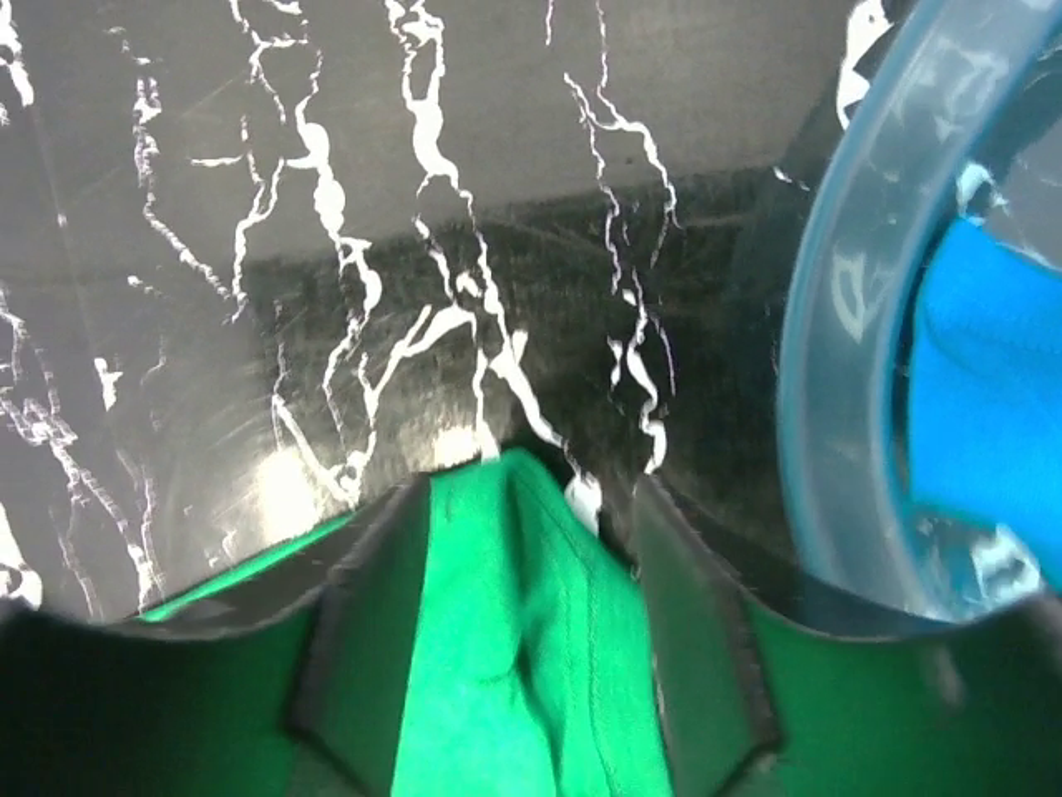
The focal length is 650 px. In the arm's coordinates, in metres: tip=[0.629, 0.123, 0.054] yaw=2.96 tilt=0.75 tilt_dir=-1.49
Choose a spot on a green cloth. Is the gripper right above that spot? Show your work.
Green cloth: pixel (528, 698)
Where the gripper would land: (558, 458)
Error right in the image: about -0.009 m
Error up in the image: about -0.070 m
Image right, in the arm's axes = (cos(yaw), sin(yaw)) = (cos(2.96), sin(2.96)) = (-0.984, 0.181)
Image up, in the arm's axes = (-sin(yaw), cos(yaw)) = (-0.181, -0.984)
Move = error right * image right + error up * image up = -0.009 * (-0.984, 0.181) + (-0.070) * (-0.181, -0.984) = (0.022, 0.067) m
New position = tip + move = (0.629, 0.123) + (0.022, 0.067) = (0.651, 0.190) m
Distance to move = sqrt(0.022^2 + 0.067^2) = 0.071 m
Lined up (within 0.02 m)? 0.071 >= 0.02, so no
